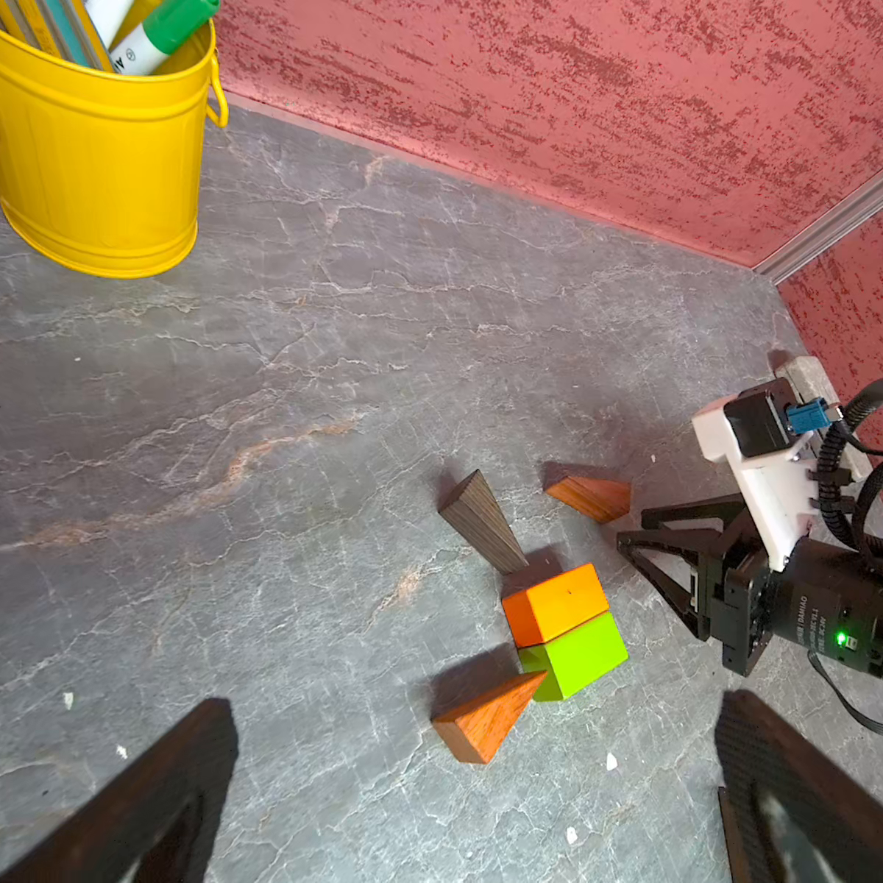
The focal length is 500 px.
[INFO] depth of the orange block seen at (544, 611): 30 centimetres
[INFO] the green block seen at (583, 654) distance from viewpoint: 30 centimetres
